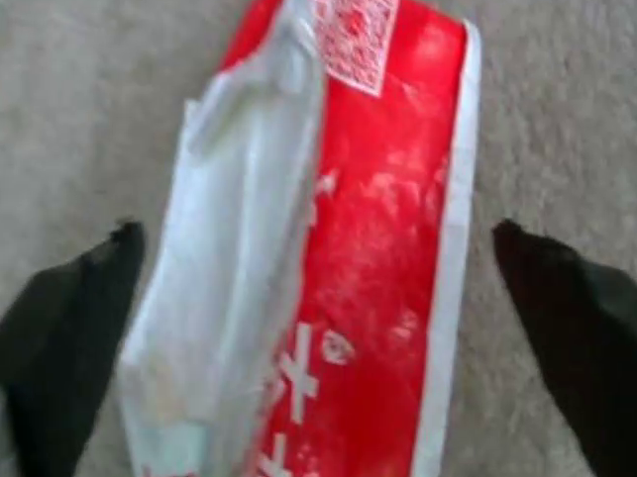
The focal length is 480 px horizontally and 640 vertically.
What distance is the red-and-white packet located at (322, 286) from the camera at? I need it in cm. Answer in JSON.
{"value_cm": 13.6}
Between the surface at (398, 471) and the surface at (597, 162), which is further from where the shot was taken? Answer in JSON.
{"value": "surface at (597, 162)"}
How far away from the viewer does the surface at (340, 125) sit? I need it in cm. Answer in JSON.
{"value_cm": 14.2}
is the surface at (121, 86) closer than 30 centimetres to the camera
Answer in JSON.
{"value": true}
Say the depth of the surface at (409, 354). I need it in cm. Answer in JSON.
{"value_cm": 13.7}
